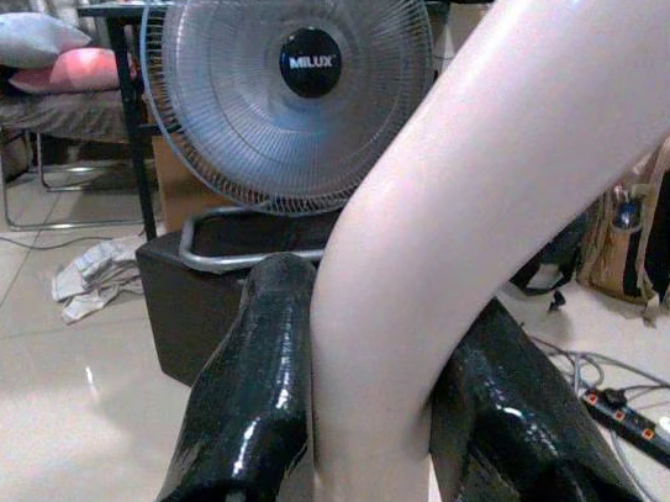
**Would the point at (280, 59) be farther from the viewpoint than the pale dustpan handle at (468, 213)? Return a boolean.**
True

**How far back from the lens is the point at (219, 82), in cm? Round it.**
70 centimeters, roughly.

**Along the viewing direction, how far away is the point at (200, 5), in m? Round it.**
Looks like 0.67 meters.

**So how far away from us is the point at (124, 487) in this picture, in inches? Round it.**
The camera is 31 inches from the point at (124, 487).

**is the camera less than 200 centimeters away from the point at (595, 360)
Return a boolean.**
True

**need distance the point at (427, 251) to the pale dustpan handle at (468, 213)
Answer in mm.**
About 7 millimeters apart.

